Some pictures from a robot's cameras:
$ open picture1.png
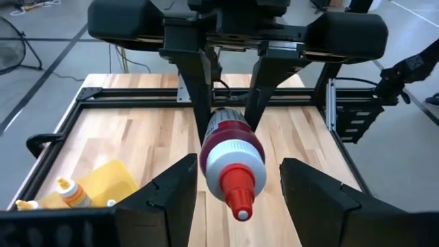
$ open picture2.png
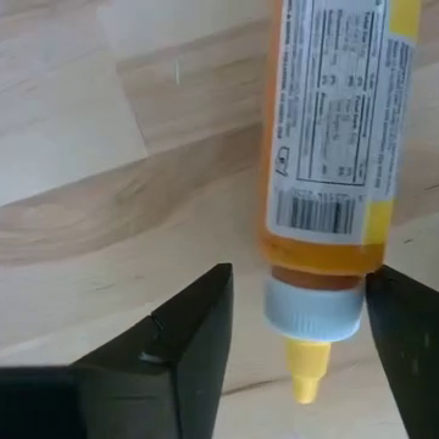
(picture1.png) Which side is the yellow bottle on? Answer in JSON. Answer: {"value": "left"}
